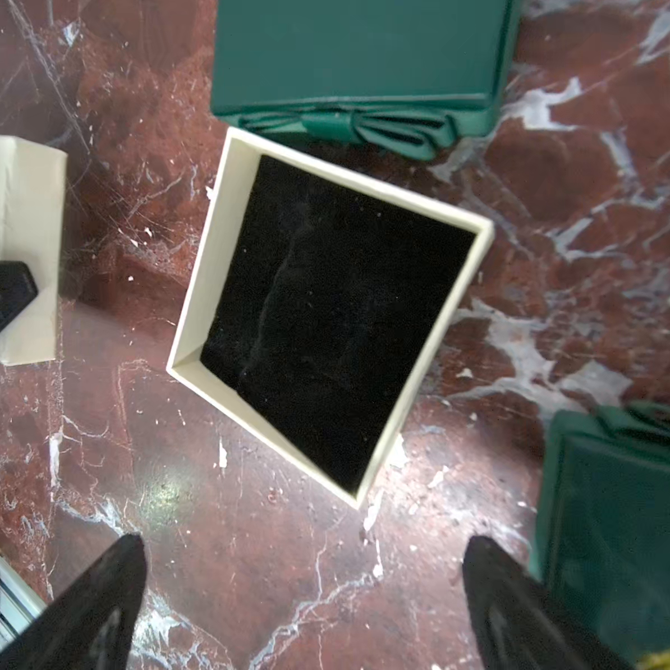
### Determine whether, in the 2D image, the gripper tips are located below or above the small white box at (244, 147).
below

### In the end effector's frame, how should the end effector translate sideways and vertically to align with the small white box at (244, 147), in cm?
1.9 to the left, 8.3 up

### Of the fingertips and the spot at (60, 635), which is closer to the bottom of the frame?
the spot at (60, 635)

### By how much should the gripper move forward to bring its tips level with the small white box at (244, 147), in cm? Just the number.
7.4

